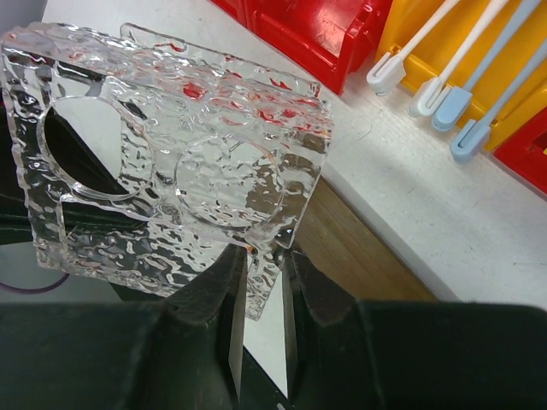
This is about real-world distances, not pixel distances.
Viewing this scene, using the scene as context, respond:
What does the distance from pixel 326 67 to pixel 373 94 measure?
57 mm

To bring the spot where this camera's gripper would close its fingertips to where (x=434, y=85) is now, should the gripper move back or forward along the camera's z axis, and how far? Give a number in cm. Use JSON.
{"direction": "forward", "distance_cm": 9.1}

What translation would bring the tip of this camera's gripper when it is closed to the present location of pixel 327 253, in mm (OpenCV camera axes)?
(58, 30, 183)

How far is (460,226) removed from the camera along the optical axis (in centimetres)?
29.6

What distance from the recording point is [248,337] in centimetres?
42.4

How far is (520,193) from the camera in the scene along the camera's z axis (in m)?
0.27

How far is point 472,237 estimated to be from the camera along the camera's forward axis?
0.29 m

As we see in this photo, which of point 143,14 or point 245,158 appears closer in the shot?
point 245,158

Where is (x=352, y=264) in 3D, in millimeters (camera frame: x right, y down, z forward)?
(77, 58, 321)

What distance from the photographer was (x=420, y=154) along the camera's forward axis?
304mm

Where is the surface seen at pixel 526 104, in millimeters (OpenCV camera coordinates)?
(161, -63, 211)

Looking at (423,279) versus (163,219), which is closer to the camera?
(163,219)

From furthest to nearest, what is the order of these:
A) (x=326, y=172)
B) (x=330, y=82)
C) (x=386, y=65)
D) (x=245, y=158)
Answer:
(x=326, y=172) > (x=330, y=82) > (x=386, y=65) > (x=245, y=158)

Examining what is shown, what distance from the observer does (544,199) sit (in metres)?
0.27

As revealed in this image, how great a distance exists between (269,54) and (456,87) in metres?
0.20

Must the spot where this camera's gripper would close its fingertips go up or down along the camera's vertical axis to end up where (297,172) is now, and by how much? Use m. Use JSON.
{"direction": "up", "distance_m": 0.030}

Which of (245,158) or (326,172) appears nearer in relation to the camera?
(245,158)

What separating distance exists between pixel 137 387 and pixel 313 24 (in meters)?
0.36

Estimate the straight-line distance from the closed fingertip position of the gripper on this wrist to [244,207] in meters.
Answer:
0.02

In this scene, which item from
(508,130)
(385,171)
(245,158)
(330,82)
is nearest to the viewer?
(245,158)

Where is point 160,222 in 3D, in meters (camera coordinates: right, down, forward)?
(-0.052, 0.009, 0.157)

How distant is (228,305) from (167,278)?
10.0cm

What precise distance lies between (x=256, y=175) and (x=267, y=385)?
0.38 metres

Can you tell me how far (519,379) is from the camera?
2.9 cm

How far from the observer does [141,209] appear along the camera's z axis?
158 mm

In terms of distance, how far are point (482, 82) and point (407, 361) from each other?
279mm

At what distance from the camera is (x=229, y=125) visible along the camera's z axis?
120 millimetres
